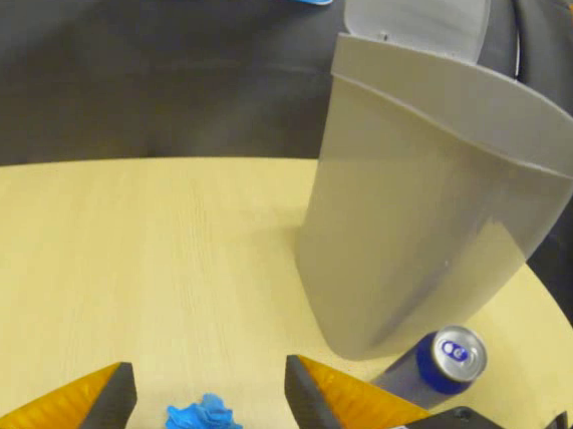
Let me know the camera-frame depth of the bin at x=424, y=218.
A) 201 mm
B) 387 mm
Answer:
A)
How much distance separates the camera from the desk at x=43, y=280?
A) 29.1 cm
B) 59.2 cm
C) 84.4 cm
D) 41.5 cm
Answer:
A)
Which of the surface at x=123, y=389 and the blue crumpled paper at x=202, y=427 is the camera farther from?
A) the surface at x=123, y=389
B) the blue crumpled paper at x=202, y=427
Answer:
B)
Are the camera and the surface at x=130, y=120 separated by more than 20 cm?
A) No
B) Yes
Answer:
B)
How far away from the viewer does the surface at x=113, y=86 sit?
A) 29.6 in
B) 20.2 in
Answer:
B)
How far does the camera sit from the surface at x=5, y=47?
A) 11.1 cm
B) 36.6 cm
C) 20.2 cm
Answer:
B)
